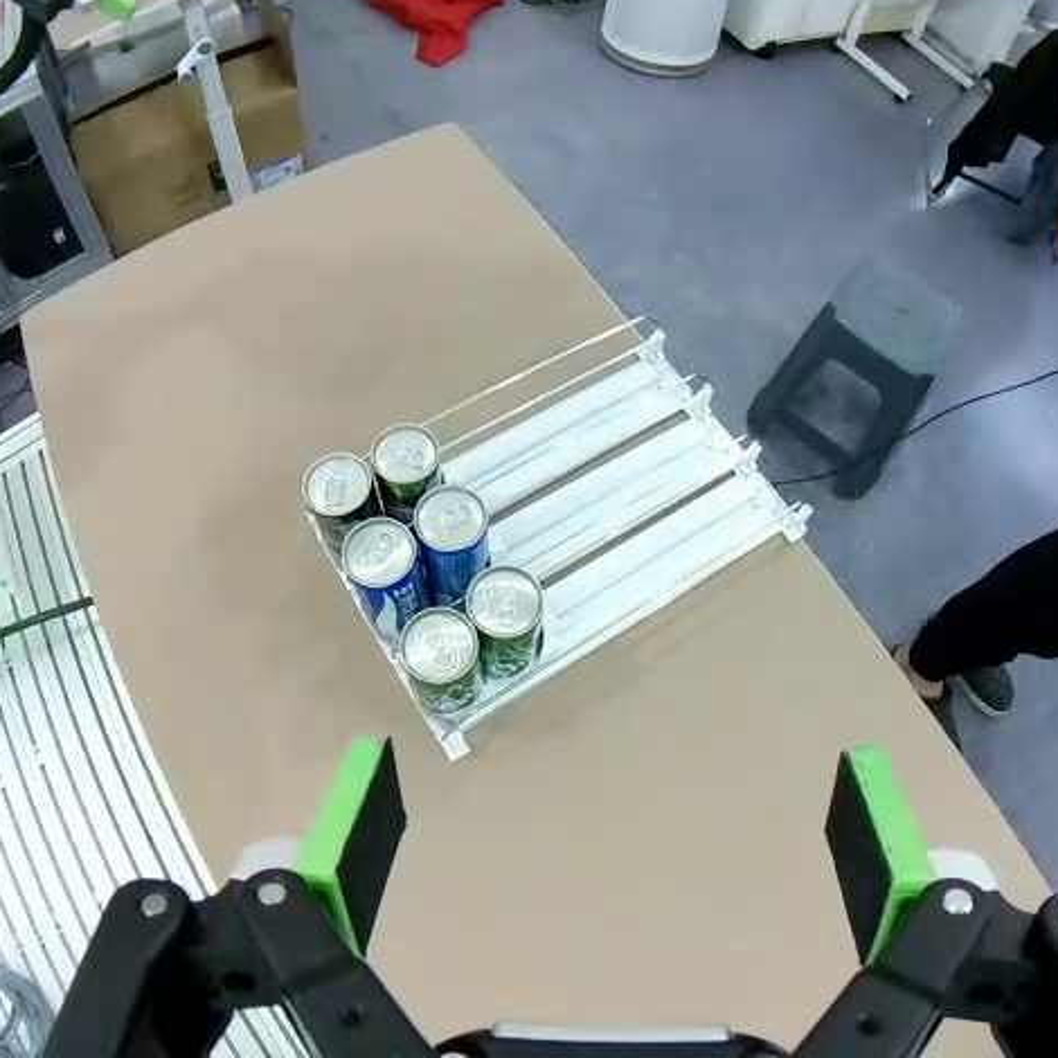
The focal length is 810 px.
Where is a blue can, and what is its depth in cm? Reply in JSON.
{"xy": [451, 518], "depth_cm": 55.4}
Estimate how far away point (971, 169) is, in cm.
228.1
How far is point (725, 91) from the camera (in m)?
2.346
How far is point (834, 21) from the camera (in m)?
2.371
